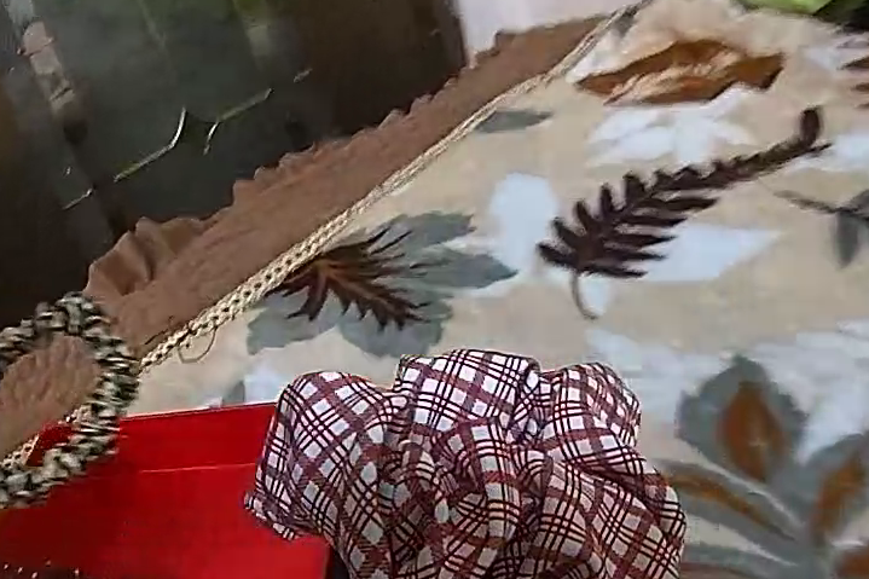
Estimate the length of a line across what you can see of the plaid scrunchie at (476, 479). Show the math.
True size ~ 7.1 cm
Edges: (251, 514), (677, 503)
Size in pixels = sqrt((677 - 251)**2 + (514 - 503)**2) = 426 px
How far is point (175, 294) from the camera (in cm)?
44.6
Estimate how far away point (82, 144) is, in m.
0.733
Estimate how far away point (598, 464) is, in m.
0.113
